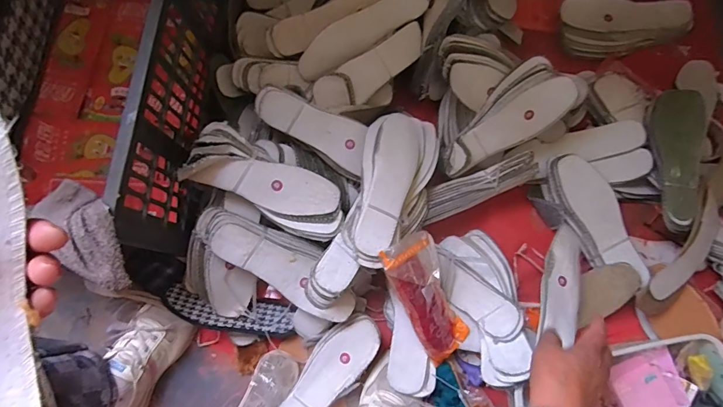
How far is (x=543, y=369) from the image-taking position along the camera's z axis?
1.282ft

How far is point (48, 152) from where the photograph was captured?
2.131 ft

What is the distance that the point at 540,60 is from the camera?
614 millimetres

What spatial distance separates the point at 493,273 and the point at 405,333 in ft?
0.529

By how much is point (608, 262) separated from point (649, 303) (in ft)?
0.263

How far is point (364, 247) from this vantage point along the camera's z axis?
52.0 centimetres

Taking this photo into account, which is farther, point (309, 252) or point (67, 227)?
point (309, 252)

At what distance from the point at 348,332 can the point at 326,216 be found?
18.4cm

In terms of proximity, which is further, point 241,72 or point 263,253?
point 241,72

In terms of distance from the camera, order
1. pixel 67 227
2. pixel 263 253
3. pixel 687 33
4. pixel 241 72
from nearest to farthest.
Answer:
pixel 67 227 < pixel 263 253 < pixel 241 72 < pixel 687 33

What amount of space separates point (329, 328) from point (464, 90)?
435 mm

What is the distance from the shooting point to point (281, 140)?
2.152 ft

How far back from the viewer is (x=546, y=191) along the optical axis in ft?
2.206

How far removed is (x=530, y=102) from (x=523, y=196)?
165mm

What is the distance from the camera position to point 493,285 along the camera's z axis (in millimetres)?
584

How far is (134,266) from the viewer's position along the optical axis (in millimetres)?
615

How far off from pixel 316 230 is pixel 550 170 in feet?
1.337

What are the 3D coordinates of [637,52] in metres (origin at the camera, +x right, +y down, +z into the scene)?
(0.538, -0.294, 0.761)

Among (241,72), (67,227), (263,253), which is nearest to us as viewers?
(67,227)

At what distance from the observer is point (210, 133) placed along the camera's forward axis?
0.540 metres

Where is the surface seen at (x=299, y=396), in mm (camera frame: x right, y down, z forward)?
(-92, 288, 585)

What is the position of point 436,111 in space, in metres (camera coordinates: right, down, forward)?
(0.136, -0.166, 0.712)
